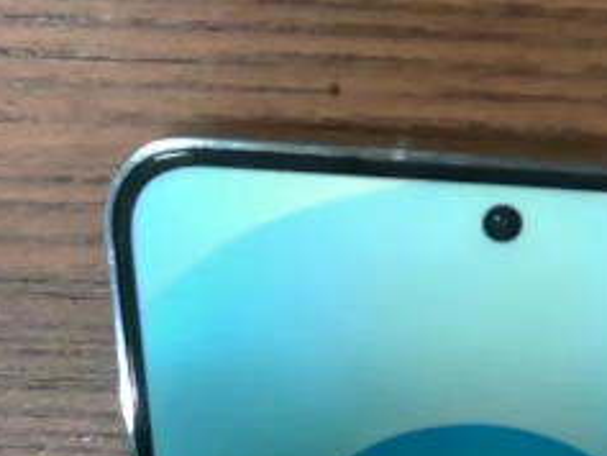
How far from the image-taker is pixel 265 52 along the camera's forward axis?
0.259ft

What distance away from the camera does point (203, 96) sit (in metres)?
0.082

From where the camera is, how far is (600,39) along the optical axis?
0.072 metres

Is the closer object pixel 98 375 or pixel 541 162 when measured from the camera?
pixel 541 162

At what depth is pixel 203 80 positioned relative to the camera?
8.1 centimetres

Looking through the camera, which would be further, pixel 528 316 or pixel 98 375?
pixel 98 375

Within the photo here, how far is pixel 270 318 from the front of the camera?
0.252ft

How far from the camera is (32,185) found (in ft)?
0.289

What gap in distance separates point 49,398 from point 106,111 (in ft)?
0.107

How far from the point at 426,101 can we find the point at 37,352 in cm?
4.9

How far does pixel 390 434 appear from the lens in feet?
0.255

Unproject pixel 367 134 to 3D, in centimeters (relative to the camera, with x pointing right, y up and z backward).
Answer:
(0.6, 0.9, -7.9)

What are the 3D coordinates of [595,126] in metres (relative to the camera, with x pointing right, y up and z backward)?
(0.027, 0.010, -0.075)

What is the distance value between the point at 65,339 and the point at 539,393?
50 mm

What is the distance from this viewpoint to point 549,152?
0.076 m

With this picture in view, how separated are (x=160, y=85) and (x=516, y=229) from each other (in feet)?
0.118

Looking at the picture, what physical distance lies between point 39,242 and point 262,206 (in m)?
0.028

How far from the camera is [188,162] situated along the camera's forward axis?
75mm

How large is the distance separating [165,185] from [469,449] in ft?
0.120

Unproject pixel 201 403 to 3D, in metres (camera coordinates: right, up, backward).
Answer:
(-0.009, -0.017, -0.081)

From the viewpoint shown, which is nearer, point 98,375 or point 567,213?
point 567,213
